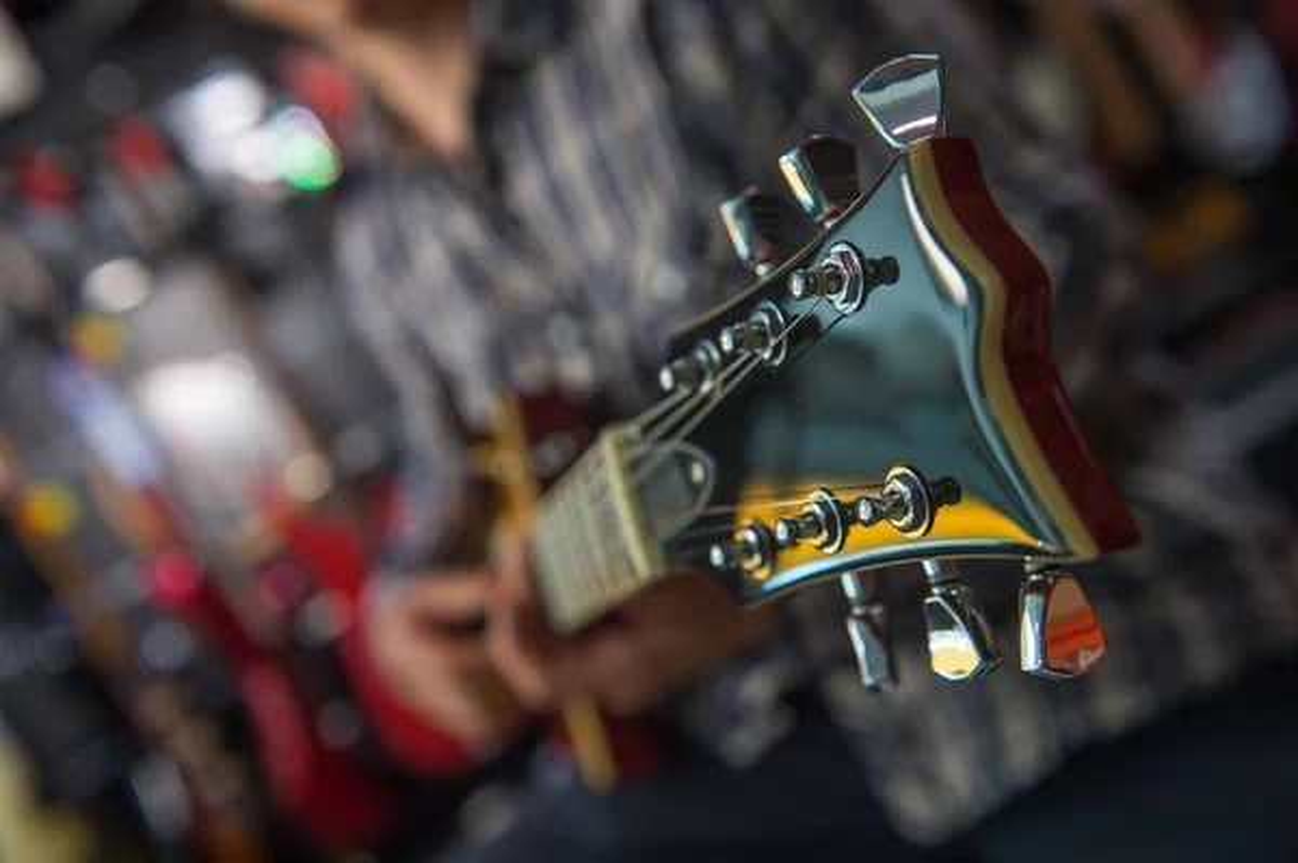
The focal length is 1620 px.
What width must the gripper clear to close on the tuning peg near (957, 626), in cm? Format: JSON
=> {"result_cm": 1.5}
